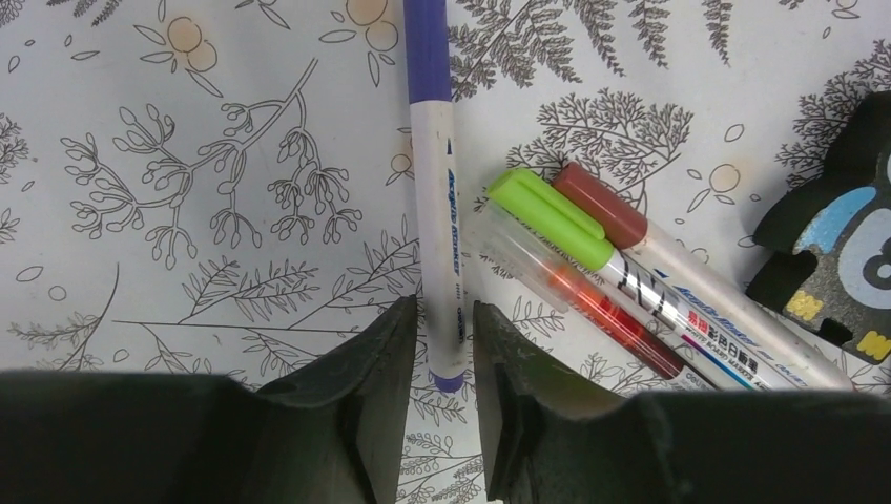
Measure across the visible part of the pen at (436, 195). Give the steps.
Real size ≈ 1.2 cm
Endpoints: (416, 197), (456, 194)
Size in pixels = sqrt((456 - 416)^2 + (197 - 194)^2) = 40 px
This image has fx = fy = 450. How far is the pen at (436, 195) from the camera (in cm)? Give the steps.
Depth = focal length * real size / size in pixels = 450 * 1.2 / 40 = 13.5 cm
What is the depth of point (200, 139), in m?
0.14
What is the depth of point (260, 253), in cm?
15.2
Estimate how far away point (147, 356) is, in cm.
16.3
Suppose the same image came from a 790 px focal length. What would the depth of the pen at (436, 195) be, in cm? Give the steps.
Depth = focal length * real size / size in pixels = 790 * 1.2 / 40 = 23.7 cm
